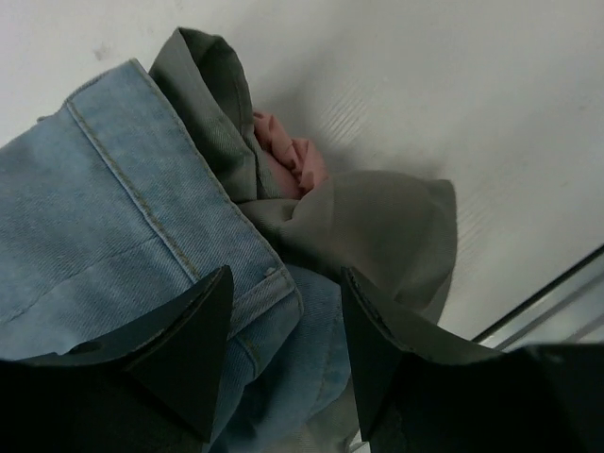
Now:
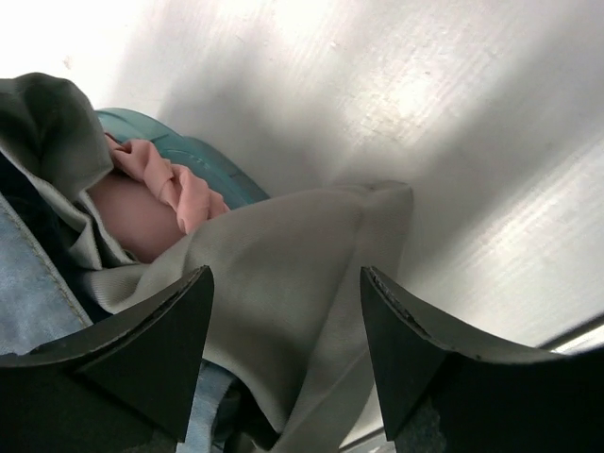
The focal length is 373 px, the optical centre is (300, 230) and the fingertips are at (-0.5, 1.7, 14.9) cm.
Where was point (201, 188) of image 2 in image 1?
[317, 153]
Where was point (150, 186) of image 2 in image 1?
[277, 146]
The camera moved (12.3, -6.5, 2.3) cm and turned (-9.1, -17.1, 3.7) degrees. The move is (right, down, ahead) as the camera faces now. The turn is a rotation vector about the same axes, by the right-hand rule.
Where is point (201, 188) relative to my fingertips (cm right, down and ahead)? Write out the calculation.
In image 1: (317, 153)
Lens distortion: small
Corrected for the turn = (317, 153) rotated by (9.1, 17.1, -3.7) degrees = (430, 76)
Shift in x = 430 - 201 = 229 px
Pixels from centre = 430 - 300 = 130 px
Depth = (focal length * move right - pixels from centre * move ahead) / shift = (373 * 12.3 - 130 * 2.3) / 229 = (4587.9 - 299) / 229 = 4288.9 / 229 = 18.7 cm
Right of the camera = (x - centre x) * depth / focal length = (201 - 300) * 18.7 / 373 = -5.0 cm
Down from the camera = (y - centre y) * depth / focal length = (188 - 230) * 18.7 / 373 = -2.1 cm
Offset = (right, down, depth) - fingertips = (-5.0, -2.1, 18.7) - (-0.5, 1.7, 14.9) = (-4.5, -3.8, 3.8) cm
Would the fingertips close on that exact spot? no
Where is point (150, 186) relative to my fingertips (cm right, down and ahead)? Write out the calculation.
In image 1: (277, 146)
Lens distortion: small
Corrected for the turn = (277, 146) rotated by (9.1, 17.1, -3.7) degrees = (384, 76)
Shift in x = 384 - 150 = 234 px
Pixels from centre = 384 - 300 = 84 px
Depth = (focal length * move right - pixels from centre * move ahead) / shift = (373 * 12.3 - 84 * 2.3) / 234 = (4587.9 - 193.2) / 234 = 4394.7 / 234 = 18.8 cm
Right of the camera = (x - centre x) * depth / focal length = (150 - 300) * 18.8 / 373 = -7.6 cm
Down from the camera = (y - centre y) * depth / focal length = (186 - 230) * 18.8 / 373 = -2.2 cm
Offset = (right, down, depth) - fingertips = (-7.6, -2.2, 18.8) - (-0.5, 1.7, 14.9) = (-7.1, -3.9, 3.9) cm
Would the fingertips close on that exact spot? no
